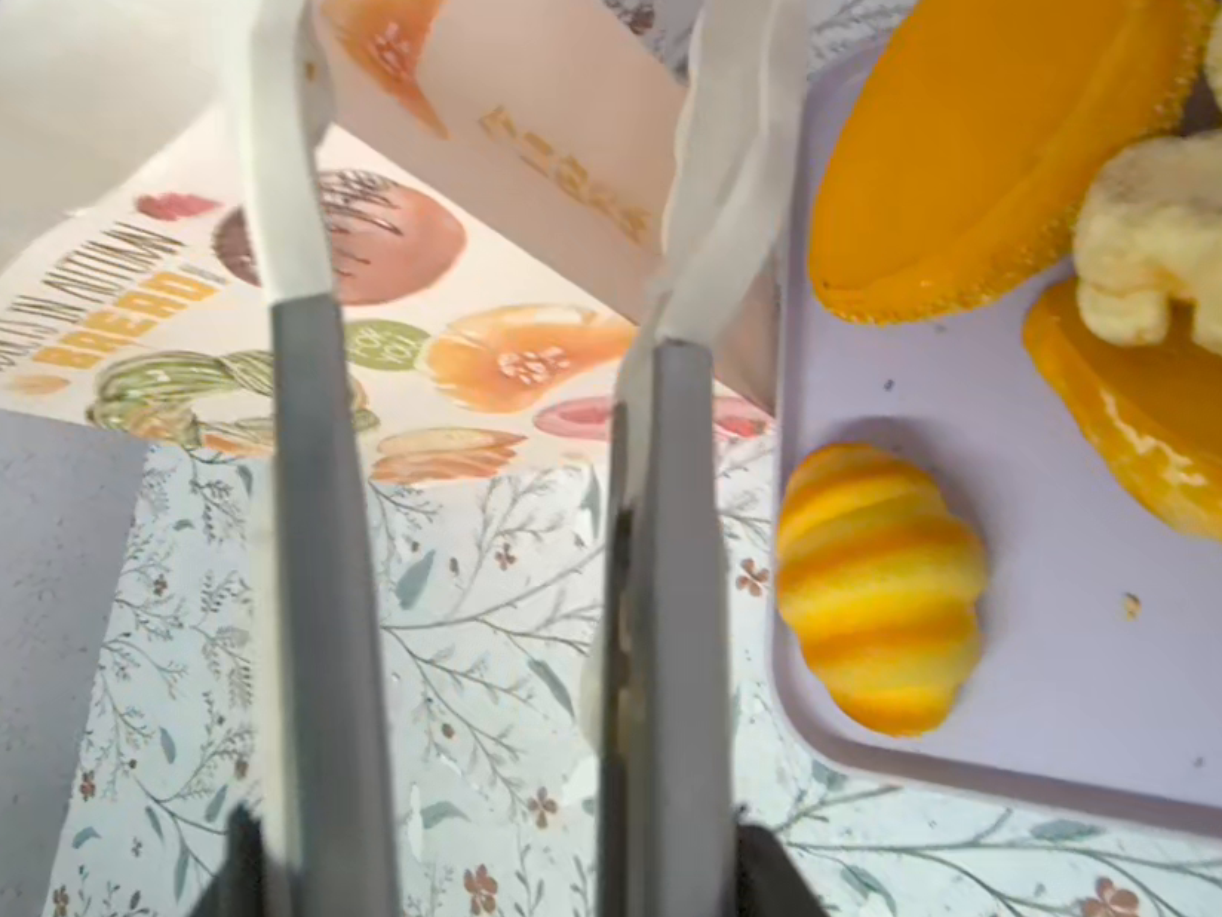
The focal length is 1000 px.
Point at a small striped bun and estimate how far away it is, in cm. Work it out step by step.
Location: (883, 563)
Endpoints: (776, 578), (976, 600)
Span in pixels = sqrt((976 - 776)^2 + (600 - 578)^2) = 201 px
Physical span: about 6.3 cm
Distance from the camera = focal length * physical span / span in pixels = 1000 * 6.3 / 201 = 31.3 cm
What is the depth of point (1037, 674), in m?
0.32
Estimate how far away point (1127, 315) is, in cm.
28.0
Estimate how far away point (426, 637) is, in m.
0.49
